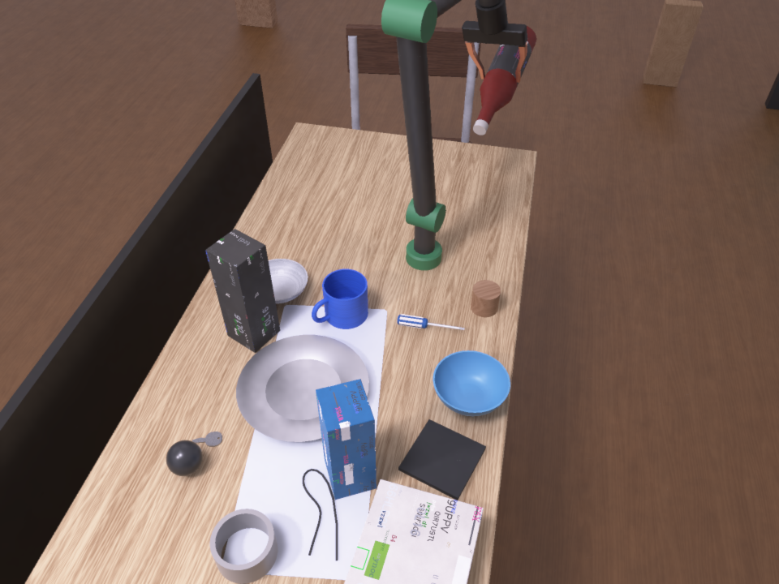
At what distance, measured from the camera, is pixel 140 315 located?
135.4 cm

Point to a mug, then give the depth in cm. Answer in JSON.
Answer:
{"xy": [343, 309], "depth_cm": 126.8}

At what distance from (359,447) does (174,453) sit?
30.7cm

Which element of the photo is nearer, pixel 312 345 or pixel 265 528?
pixel 265 528

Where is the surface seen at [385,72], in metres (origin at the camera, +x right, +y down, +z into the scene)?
(-0.012, -0.710, 2.173)

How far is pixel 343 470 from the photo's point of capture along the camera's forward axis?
3.288 ft

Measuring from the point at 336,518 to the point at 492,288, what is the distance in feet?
1.765

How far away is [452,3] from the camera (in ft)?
3.580

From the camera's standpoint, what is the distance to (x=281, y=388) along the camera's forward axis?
3.946 feet

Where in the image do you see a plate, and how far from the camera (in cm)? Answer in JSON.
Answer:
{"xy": [293, 384], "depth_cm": 121.0}

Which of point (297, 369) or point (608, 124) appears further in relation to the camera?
point (608, 124)

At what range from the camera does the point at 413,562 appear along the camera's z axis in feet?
3.059

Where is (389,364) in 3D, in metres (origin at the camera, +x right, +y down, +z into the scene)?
(-0.001, 0.135, 1.249)

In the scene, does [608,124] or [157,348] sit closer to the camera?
[157,348]

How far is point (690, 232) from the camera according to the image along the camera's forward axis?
2.698 metres

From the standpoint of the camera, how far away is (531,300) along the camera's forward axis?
2.430 m

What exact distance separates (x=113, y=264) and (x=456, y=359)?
0.662 m

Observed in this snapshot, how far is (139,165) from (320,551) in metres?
2.451

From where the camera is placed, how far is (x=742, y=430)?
2046 mm
